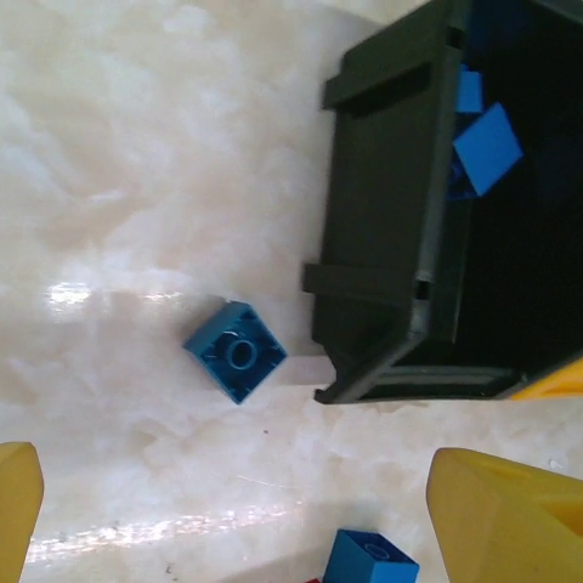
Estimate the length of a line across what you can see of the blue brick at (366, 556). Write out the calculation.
True size ~ 4.2 cm
Opposite edges: (329, 556), (408, 556)
Apparent size = 408 - 329 = 79 px
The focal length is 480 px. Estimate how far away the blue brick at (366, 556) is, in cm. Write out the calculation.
Depth = focal length * true size / apparent size = 480 * 4.2 / 79 = 25.5 cm
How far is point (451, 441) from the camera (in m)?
0.293
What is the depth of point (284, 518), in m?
0.249
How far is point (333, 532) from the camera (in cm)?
26.2
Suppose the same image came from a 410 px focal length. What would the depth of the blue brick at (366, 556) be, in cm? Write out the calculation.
Depth = focal length * true size / apparent size = 410 * 4.2 / 79 = 21.8 cm
